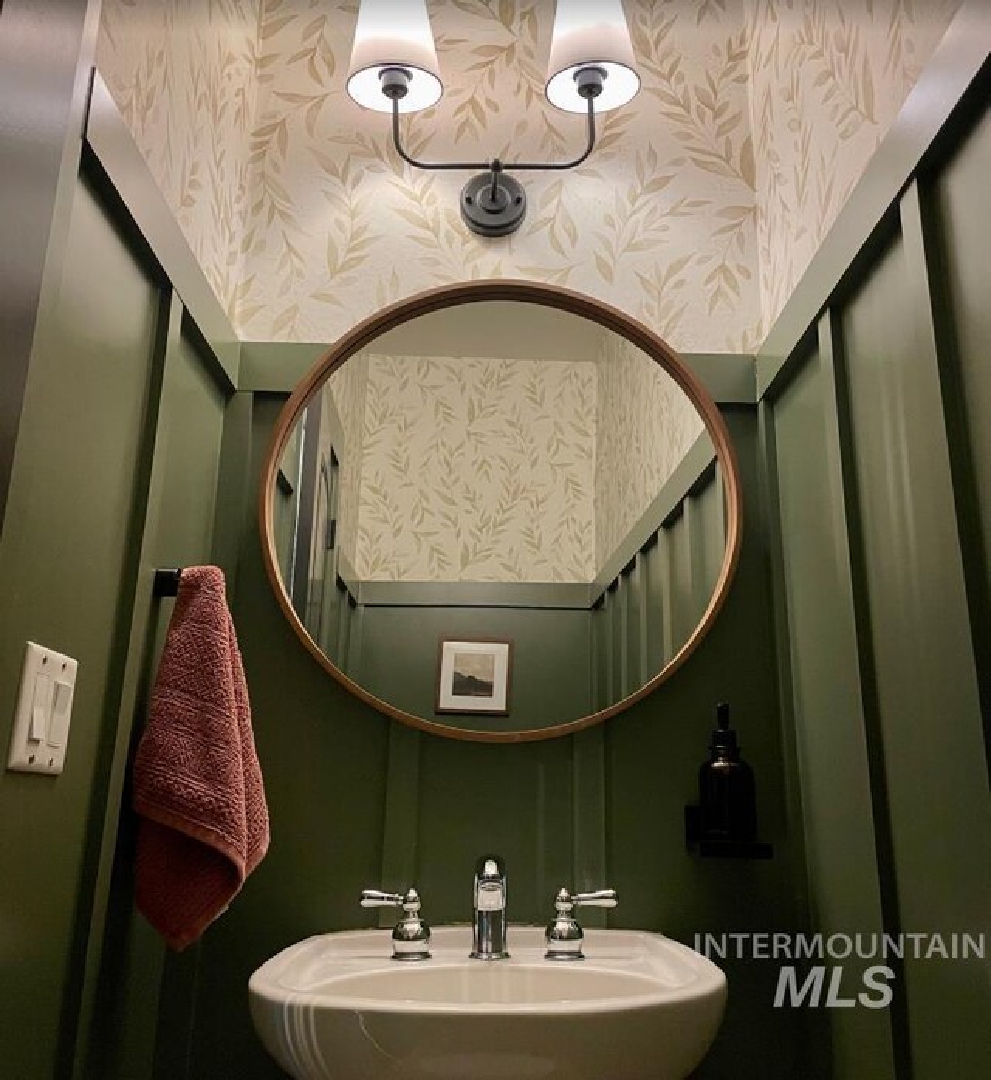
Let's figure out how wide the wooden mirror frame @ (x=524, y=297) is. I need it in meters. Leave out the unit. 0.62
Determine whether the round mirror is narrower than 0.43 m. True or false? False
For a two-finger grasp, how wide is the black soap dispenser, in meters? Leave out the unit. 0.07
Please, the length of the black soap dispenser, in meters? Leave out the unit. 0.17
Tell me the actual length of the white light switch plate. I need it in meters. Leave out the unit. 0.12
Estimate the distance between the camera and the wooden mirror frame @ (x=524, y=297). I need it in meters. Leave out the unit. 1.99
